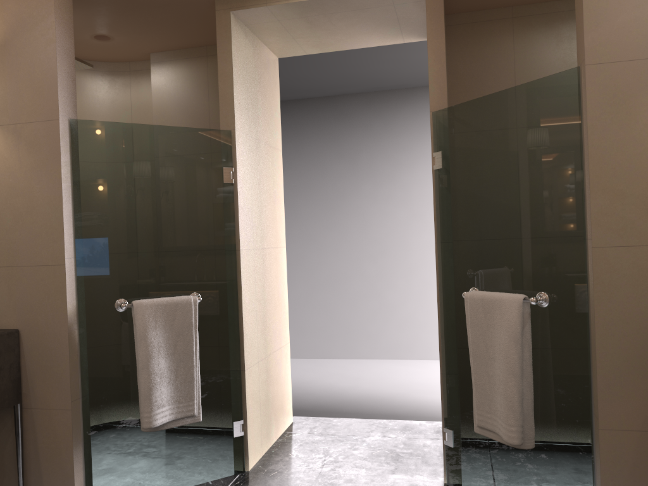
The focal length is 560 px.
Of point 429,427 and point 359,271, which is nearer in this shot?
point 429,427

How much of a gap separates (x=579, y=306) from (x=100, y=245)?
4.63 m

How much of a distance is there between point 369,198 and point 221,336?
2.19m

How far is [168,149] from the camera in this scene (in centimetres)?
624

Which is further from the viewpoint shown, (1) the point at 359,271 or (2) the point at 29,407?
(1) the point at 359,271

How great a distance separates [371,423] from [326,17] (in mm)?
2487

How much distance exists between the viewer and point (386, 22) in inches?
125

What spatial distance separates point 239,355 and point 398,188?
7.67ft

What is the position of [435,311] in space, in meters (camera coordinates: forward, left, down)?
(5.42, -1.08, 0.66)

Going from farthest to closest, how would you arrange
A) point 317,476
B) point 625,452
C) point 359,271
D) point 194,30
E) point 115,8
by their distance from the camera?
point 359,271
point 194,30
point 115,8
point 317,476
point 625,452

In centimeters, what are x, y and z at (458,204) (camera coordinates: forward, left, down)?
(587, -141, -41)

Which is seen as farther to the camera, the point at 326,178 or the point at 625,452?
the point at 326,178

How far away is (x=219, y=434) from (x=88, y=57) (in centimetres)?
383

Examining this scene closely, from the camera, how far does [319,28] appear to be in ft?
10.6

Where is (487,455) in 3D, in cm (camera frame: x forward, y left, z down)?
(511, -149, 194)

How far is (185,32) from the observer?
135 inches

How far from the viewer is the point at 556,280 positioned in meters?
5.07

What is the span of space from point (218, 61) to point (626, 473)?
2587 millimetres

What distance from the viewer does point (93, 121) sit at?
5972 millimetres

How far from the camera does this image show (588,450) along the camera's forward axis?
4.58m

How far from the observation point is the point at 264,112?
11.2ft

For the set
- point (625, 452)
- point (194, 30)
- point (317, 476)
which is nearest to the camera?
point (625, 452)

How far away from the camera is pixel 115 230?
19.3 feet
